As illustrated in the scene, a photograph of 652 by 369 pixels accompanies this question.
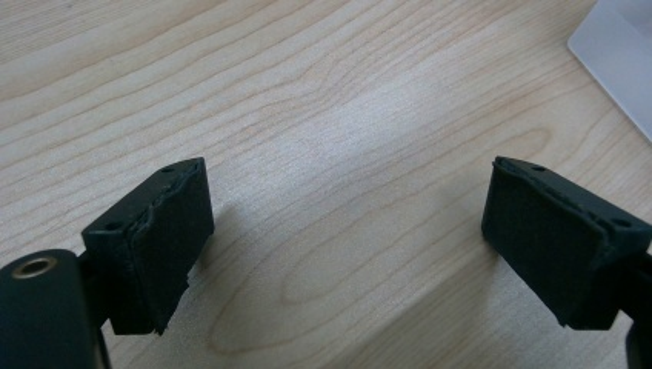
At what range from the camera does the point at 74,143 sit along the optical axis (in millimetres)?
110

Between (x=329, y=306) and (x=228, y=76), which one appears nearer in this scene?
(x=329, y=306)

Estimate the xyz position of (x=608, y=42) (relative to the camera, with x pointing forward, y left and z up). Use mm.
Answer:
(113, -96, 49)

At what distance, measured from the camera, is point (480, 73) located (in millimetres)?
125

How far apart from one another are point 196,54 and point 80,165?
56 millimetres

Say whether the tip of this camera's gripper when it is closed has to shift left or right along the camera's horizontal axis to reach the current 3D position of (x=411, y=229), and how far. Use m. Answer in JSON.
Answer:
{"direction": "right", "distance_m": 0.021}

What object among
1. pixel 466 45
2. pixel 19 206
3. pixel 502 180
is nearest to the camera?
pixel 502 180

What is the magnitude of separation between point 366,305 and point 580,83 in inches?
4.49

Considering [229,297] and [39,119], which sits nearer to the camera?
[229,297]

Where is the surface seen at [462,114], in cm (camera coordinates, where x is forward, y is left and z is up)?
(11.7, -4.8, 2.5)

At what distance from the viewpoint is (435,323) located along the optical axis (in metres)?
0.090

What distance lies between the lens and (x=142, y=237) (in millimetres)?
62

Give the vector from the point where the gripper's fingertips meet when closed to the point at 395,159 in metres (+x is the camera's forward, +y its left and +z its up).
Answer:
(0.002, -0.018, 0.004)

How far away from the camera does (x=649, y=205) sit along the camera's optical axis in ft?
0.342

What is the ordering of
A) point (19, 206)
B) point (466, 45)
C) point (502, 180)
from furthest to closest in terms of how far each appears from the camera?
point (466, 45), point (19, 206), point (502, 180)

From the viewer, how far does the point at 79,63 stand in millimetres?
124

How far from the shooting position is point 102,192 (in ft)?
0.339

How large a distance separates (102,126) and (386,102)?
0.323ft

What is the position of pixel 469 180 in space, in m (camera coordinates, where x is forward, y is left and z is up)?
(0.107, -0.046, 0.001)

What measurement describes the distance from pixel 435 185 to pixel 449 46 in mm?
60

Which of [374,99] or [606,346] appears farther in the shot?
[374,99]

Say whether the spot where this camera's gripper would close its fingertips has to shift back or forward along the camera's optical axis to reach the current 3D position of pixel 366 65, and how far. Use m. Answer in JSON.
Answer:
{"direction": "forward", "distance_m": 0.018}

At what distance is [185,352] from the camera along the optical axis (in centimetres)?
8.6

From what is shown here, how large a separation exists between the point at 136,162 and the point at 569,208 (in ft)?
0.384

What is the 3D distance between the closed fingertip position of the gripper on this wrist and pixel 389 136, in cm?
2.1

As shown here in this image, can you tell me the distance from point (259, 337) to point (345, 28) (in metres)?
0.115

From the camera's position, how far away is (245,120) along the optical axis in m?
0.115
